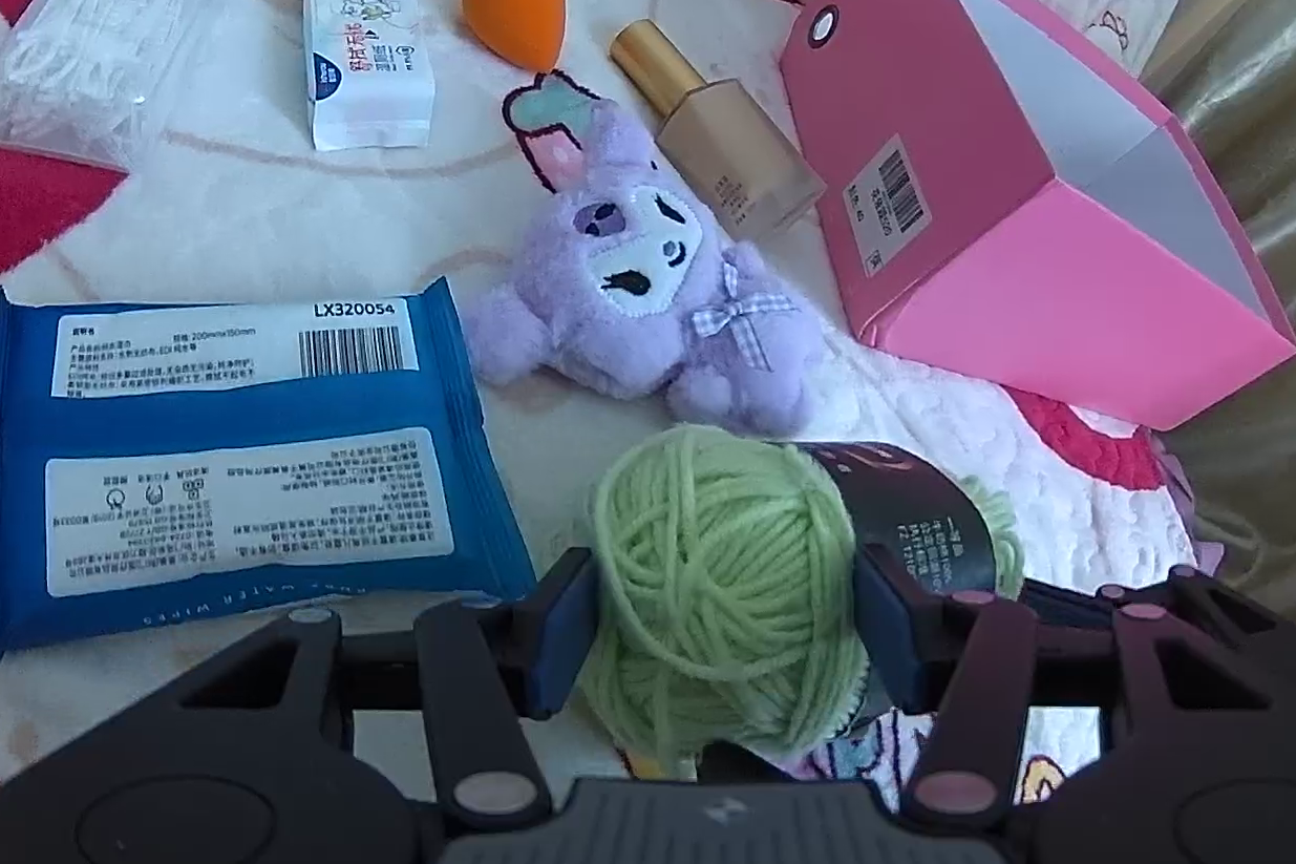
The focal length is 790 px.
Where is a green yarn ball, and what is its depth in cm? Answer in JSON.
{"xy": [722, 543], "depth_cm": 13.5}
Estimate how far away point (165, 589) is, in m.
0.12
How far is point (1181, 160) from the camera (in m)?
0.46
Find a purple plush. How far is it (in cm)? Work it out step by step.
Pixel: (629, 292)
Edge pixels: (528, 228), (807, 411)
Size in pixels = sqrt((807 - 528)^2 + (411 - 228)^2) = 334 px
True size ≈ 9.8 cm
Depth = focal length * true size / size in pixels = 790 * 9.8 / 334 = 23.2 cm
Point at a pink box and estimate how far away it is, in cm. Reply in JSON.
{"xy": [1025, 226], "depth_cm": 25.4}
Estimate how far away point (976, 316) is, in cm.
30.1
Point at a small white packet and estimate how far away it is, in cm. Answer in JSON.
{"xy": [366, 60], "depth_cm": 21.8}
